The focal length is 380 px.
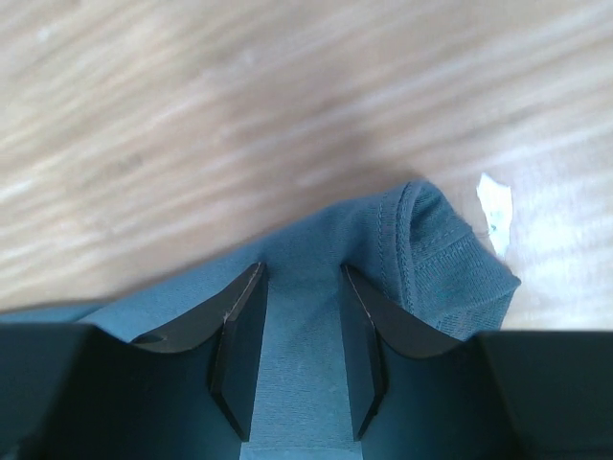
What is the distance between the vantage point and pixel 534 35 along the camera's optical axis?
0.390ft

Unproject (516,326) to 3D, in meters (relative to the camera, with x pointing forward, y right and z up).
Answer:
(0.142, 0.080, -0.037)

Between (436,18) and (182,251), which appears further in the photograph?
(182,251)

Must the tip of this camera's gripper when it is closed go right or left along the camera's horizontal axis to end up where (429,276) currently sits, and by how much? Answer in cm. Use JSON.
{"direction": "right", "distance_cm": 4.8}

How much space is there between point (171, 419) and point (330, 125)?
112 mm

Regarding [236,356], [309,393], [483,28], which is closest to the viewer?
[236,356]

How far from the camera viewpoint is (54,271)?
0.625 ft

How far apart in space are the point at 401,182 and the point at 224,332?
88 mm

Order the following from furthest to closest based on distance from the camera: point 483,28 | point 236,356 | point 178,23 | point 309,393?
point 309,393 > point 178,23 > point 483,28 > point 236,356

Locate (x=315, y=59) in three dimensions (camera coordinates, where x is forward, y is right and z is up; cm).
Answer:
(13.6, 0.3, 6.2)

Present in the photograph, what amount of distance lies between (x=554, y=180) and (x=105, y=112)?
179 mm

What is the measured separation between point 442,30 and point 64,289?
208 mm

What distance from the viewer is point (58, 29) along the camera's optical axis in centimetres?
15.8

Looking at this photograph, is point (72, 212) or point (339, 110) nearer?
point (339, 110)

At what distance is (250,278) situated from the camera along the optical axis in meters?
0.125

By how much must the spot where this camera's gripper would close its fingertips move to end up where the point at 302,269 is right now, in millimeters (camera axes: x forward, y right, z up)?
(3, 0, 2)

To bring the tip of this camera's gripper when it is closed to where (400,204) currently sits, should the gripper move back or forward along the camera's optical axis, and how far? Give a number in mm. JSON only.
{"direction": "back", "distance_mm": 19}

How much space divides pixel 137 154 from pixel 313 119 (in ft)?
0.263

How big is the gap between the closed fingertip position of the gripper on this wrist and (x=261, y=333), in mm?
30

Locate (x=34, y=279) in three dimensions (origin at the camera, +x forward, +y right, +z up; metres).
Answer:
(0.195, -0.144, -0.026)

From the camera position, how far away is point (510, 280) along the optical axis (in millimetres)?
134

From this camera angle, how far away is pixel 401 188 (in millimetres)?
133

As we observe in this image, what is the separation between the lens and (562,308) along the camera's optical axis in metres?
0.136

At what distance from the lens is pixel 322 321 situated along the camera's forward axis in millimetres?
157

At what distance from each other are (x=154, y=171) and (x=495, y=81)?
13.7 cm

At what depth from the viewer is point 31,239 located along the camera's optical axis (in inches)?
7.45
